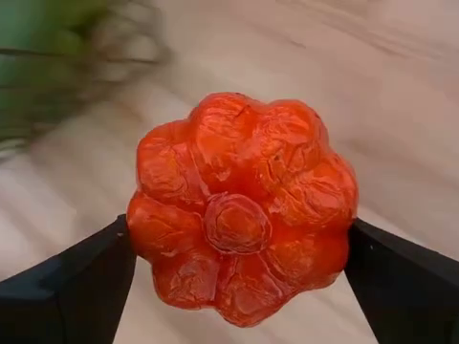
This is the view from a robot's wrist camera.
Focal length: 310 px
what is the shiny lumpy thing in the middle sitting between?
it's between the two dark gripper fingers.
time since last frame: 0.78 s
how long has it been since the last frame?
0.78 s
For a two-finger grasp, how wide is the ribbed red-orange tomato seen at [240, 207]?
6.5 cm wide.
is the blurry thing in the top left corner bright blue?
no, the blurry thing in the top left corner is green.
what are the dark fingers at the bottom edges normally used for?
they're used for gripping and holding things.
